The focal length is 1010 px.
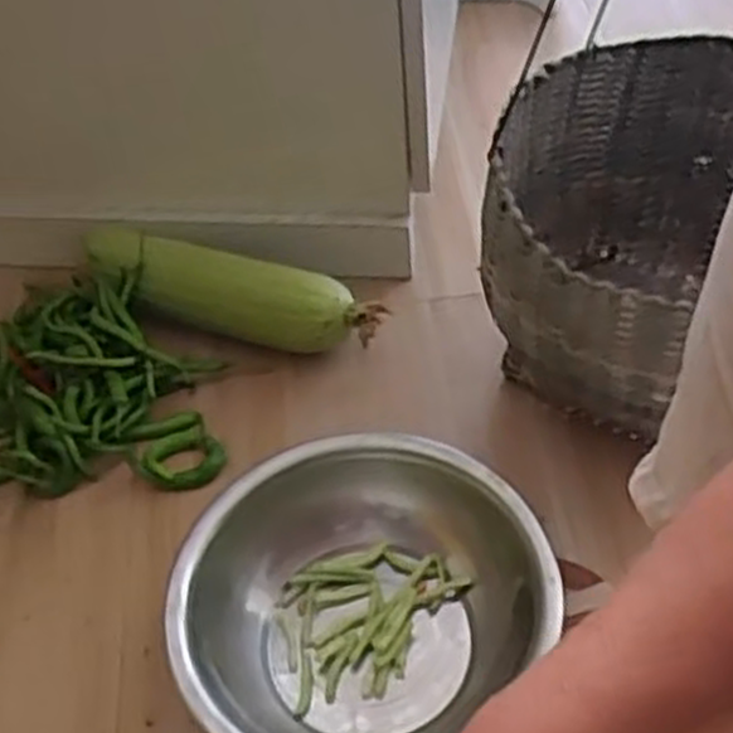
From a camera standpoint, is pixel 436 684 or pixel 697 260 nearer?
pixel 436 684

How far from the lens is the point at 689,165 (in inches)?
38.00

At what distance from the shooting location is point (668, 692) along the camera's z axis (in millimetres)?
357

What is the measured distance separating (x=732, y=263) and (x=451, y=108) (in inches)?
29.17

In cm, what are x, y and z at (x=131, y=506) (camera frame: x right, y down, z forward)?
(-20.4, 12.2, 87.3)

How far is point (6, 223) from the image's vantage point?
1081 millimetres

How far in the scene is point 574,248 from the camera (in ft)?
3.322

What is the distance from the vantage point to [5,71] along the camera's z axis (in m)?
0.923

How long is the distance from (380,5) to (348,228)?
294 millimetres

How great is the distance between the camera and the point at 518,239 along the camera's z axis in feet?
2.429

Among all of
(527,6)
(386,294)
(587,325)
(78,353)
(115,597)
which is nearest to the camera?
(587,325)

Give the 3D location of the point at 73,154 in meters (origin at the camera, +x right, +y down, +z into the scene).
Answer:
(-0.311, -0.226, 1.065)

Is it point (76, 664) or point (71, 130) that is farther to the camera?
point (71, 130)

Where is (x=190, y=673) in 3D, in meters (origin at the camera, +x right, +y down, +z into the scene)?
(-0.121, 0.211, 0.694)

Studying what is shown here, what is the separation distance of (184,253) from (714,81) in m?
0.527

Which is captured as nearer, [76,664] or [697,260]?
[76,664]

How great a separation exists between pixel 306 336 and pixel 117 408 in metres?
0.185

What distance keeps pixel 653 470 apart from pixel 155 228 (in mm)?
606

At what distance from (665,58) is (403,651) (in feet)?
1.876

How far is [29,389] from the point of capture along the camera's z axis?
91.5 centimetres

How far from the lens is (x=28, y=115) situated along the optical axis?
1013 millimetres

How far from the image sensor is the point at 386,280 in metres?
1.041

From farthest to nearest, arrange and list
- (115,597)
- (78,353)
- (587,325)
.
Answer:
1. (78,353)
2. (115,597)
3. (587,325)
